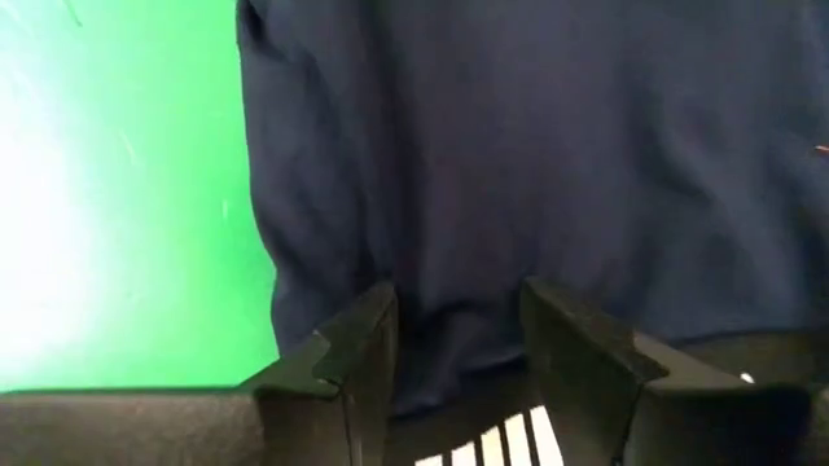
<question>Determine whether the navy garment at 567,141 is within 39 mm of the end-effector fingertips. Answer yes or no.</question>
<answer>no</answer>
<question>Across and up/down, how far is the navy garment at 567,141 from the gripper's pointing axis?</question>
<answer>right: 30 mm, then up: 40 mm</answer>
